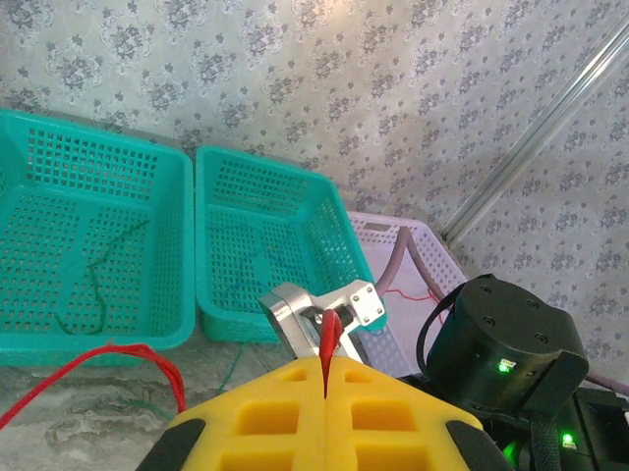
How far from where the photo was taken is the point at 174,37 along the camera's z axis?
1.764 ft

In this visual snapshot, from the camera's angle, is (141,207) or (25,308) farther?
(141,207)

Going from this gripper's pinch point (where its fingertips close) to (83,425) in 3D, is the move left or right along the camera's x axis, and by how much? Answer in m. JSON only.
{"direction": "left", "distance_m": 0.238}

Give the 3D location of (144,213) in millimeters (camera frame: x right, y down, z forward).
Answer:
(-280, -37, 616)

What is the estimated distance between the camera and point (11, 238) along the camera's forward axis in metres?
0.486

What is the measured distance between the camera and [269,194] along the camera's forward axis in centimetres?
73.2

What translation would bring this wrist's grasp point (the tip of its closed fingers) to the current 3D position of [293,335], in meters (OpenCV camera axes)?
(-0.015, 0.017, 0.109)

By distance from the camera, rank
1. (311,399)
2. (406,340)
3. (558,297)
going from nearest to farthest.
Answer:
1. (311,399)
2. (406,340)
3. (558,297)

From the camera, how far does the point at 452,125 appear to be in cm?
80.7

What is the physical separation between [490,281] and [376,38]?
20.84 inches

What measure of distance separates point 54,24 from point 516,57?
758 mm

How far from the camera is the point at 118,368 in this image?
436 mm

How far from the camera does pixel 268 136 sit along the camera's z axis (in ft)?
2.285

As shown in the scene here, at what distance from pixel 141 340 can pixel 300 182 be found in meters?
0.442

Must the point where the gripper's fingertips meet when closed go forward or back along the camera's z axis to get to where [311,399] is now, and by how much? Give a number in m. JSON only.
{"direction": "back", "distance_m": 0.023}

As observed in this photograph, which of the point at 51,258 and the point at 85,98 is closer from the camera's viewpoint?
the point at 51,258

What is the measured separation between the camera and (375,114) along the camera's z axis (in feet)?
2.394

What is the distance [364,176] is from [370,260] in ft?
0.606

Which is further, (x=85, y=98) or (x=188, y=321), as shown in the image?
(x=85, y=98)

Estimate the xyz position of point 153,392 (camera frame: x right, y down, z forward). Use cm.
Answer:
(-18.8, 17.8, 43.4)

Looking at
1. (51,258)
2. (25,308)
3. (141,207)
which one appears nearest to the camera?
(25,308)

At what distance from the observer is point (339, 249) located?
652 mm

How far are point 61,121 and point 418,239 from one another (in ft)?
2.236

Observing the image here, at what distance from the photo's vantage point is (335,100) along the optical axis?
0.684 m

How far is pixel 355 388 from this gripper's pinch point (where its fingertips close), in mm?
20

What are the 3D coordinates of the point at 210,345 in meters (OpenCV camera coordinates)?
(-0.143, 0.145, 0.506)

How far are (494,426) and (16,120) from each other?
634 millimetres
